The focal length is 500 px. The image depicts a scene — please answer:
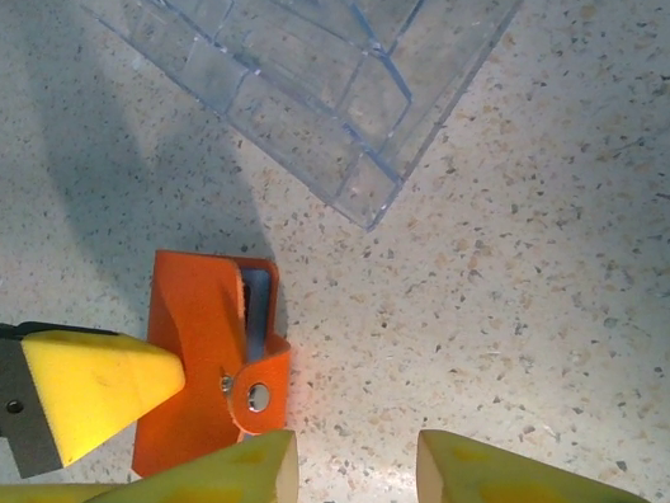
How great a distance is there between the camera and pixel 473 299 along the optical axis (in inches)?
6.39

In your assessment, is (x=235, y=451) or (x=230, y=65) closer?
(x=235, y=451)

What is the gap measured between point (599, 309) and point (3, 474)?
36.9cm

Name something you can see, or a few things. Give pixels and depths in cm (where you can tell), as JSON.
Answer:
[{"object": "grey-blue pocket", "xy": [255, 306], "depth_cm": 20.2}, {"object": "clear acrylic tray", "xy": [322, 62]}]

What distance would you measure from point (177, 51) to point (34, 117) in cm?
14.5

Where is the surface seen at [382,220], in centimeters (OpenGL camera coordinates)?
(1.8, 1.1, -18.5)

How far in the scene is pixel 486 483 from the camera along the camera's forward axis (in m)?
0.07

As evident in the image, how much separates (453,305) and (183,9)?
209mm

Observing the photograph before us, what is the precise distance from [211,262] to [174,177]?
0.234 feet

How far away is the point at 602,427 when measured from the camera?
137 millimetres

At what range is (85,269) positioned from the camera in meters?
0.29

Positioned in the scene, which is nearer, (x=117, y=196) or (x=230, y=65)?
(x=230, y=65)

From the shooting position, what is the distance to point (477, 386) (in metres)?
0.16

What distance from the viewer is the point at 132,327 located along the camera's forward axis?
261mm

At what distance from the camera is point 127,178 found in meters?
0.28

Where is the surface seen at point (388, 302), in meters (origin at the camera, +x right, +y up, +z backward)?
(0.020, -0.019, -0.180)

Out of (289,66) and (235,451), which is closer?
(235,451)

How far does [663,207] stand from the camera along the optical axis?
135 millimetres
